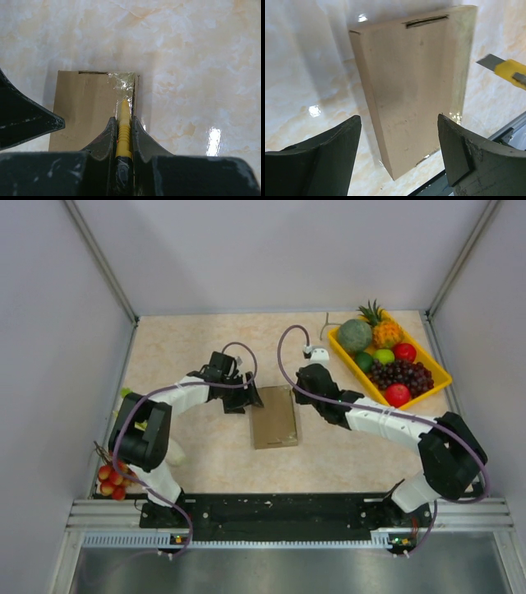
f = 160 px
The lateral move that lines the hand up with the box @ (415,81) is 0.02 m right.
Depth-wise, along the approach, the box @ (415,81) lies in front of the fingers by 0.04 m.
